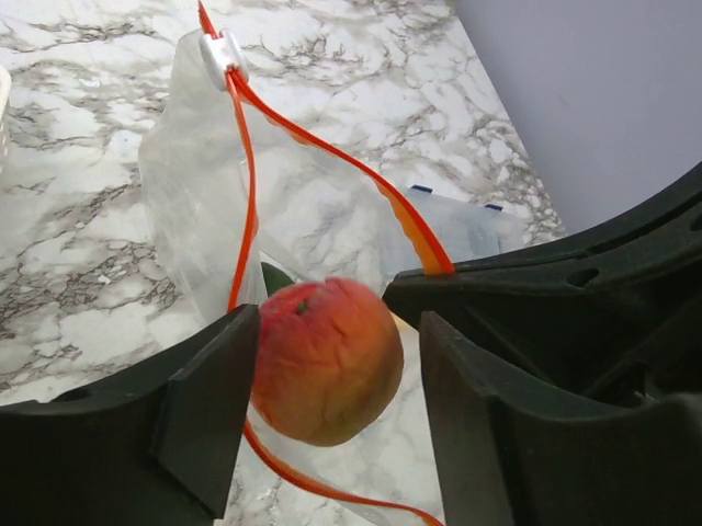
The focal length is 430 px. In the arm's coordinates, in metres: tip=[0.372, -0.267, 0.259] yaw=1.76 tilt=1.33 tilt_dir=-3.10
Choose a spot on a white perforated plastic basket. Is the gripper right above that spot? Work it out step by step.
White perforated plastic basket: pixel (3, 115)
Going straight down, the gripper lands at: (335, 322)
Offset right in the image: about -0.153 m
Offset up in the image: about 0.151 m
Image right, in the arm's axes = (cos(yaw), sin(yaw)) = (cos(1.76), sin(1.76)) = (-0.188, 0.982)
Image up, in the arm's axes = (-sin(yaw), cos(yaw)) = (-0.982, -0.188)
Move = offset right * image right + offset up * image up = -0.153 * (-0.188, 0.982) + 0.151 * (-0.982, -0.188) = (-0.120, -0.179) m
Goal = tip + move = (0.372, -0.267) + (-0.120, -0.179) = (0.252, -0.446) m
Length of the move = sqrt((-0.120)^2 + (-0.179)^2) = 0.216 m
Lined up (within 0.02 m)? 0.216 >= 0.02, so no
